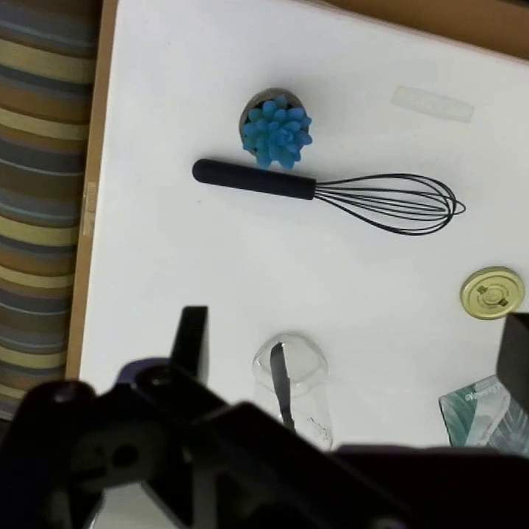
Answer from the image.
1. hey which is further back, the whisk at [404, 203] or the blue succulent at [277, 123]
The whisk
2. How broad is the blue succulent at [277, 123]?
Approx. 54 mm
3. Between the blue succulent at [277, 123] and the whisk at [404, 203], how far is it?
Approx. 183 mm
